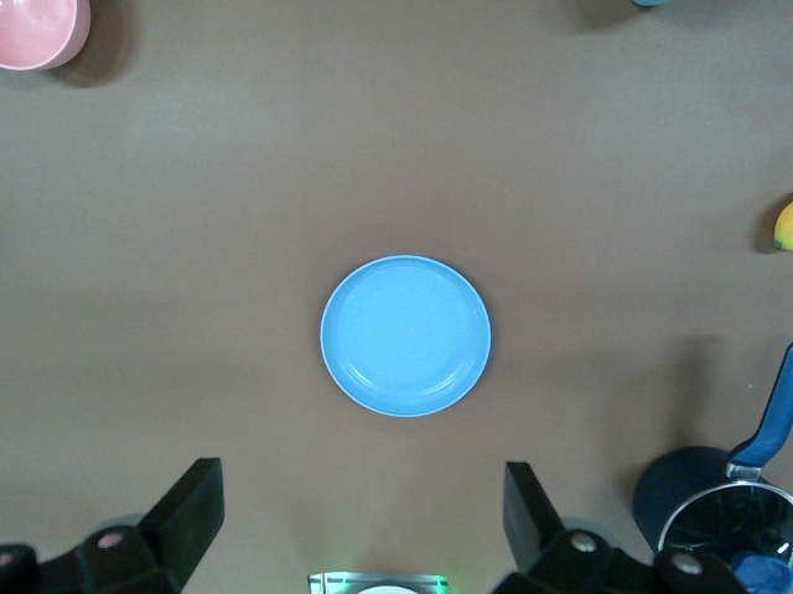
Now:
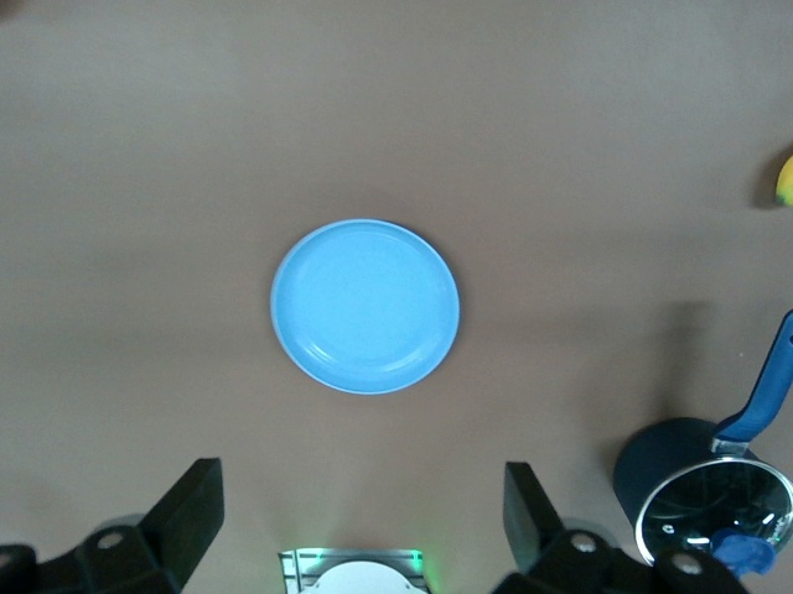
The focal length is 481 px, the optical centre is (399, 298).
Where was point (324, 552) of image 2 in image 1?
[350, 577]
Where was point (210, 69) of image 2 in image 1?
[278, 124]
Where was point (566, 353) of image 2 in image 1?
[588, 382]
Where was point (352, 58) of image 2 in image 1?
[402, 117]
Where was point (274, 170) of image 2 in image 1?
[328, 210]
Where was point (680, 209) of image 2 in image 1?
[689, 252]
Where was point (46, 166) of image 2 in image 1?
[127, 203]
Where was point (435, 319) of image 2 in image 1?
[468, 348]
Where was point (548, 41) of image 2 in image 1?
[571, 106]
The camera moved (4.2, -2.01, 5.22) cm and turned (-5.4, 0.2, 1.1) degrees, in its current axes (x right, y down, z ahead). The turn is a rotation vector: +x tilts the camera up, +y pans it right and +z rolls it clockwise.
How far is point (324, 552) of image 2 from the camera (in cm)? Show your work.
Match in image 1: (350, 577)
Lens distortion: small
Corrected for the turn = (350, 577) rotated by (5.4, -0.2, -1.1) degrees = (355, 520)
Shift in y = 520 − 552 = -32 px
Pixels from centre = 520 − 298 = 222 px
Depth = (focal length × move down − pixels from centre × move ahead) / shift = (481 × (-2.01) − 222 × 5.22) / (-32) = (-966.81 − 1158.84) / (-32) = -2125.65 / (-32) = 66.4 cm
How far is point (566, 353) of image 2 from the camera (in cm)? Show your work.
Match in image 1: (588, 382)
Lens distortion: small
Corrected for the turn = (588, 382) rotated by (5.4, -0.2, -1.1) degrees = (585, 332)
Shift in y = 332 − 353 = -21 px
Pixels from centre = 332 − 298 = 34 px
Depth = (focal length × move down − pixels from centre × move ahead) / shift = (481 × (-2.01) − 34 × 5.22) / (-21) = (-966.81 − 177.48) / (-21) = -1144.29 / (-21) = 54.5 cm
